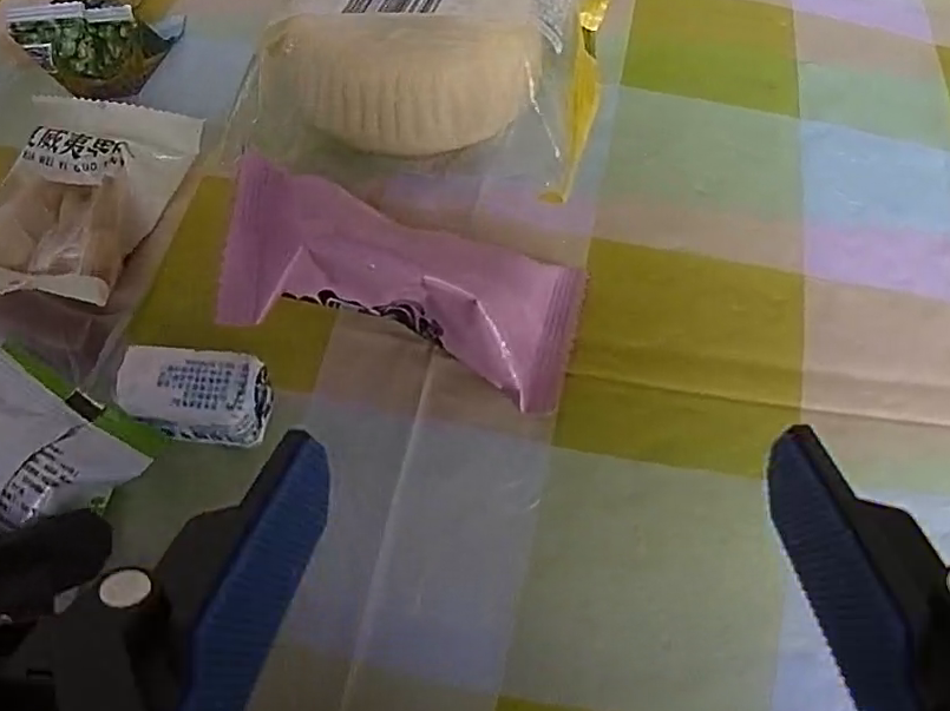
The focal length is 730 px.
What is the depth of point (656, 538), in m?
0.146
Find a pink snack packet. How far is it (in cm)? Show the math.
Pixel: (504, 313)
Opposite edges: (228, 234), (573, 336)
Apparent size = √((573 − 228)² + (336 − 234)²) = 360 px
Actual size ≈ 8.1 cm
Distance = focal length × actual size / apparent size = 730 × 8.1 / 360 = 16.4 cm
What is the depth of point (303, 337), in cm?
16.9
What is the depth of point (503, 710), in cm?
12.6
